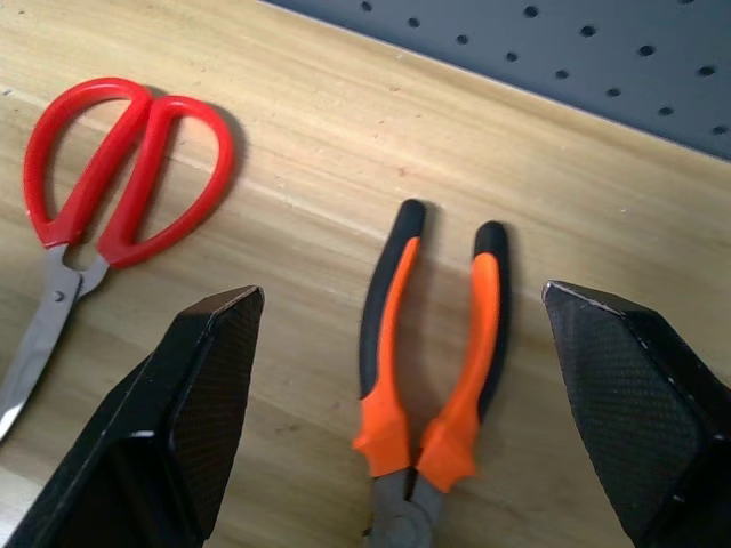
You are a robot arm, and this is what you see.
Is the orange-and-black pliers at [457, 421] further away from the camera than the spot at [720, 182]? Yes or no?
no
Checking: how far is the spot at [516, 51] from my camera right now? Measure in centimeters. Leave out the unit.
22.6
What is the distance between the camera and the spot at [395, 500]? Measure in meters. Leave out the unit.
0.149
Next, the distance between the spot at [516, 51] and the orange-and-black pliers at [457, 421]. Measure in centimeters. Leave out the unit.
18.6
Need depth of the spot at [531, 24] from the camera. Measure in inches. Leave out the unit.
8.6
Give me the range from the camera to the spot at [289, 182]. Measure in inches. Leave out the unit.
8.1
